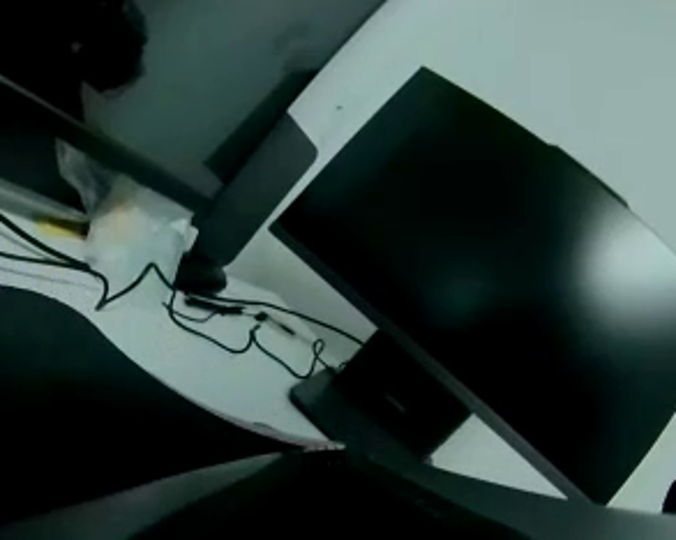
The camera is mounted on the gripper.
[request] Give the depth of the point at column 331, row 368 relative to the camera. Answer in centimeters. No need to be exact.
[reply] 49cm
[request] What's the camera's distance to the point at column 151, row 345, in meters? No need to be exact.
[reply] 0.26m
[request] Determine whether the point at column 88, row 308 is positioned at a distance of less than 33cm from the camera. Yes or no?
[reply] yes
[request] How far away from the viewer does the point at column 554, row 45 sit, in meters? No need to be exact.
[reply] 0.68m
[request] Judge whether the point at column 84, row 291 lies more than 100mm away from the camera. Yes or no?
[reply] yes
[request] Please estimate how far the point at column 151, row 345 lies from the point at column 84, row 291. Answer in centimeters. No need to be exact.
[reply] 7cm
